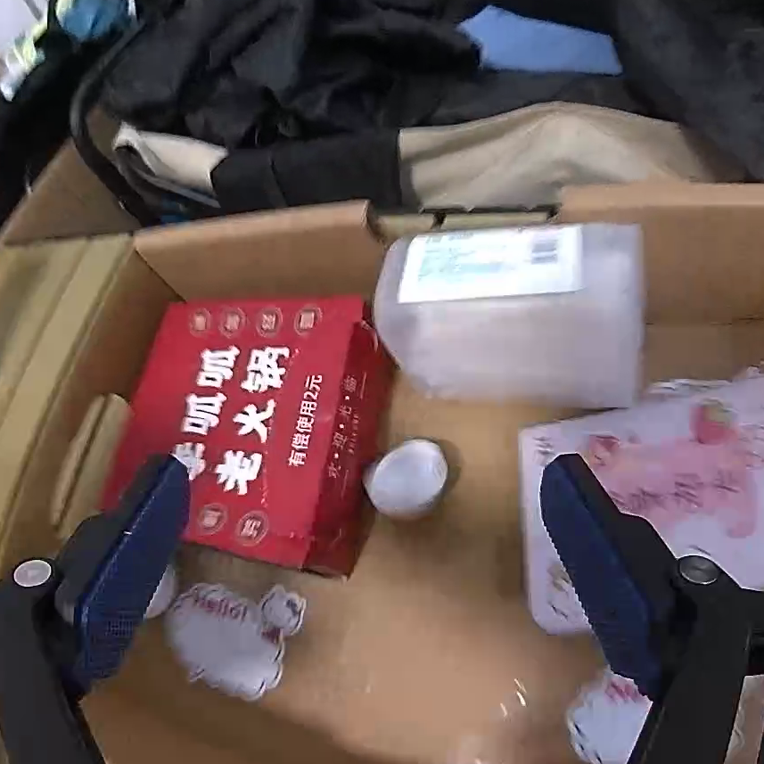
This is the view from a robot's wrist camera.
the pink packet at (697, 476) or the red box at (258, 418) in front = the pink packet
the small white cap at (409, 478) grasp width = 0.032 meters
the red box at (258, 418) → the pink packet at (697, 476) length = 0.155 meters
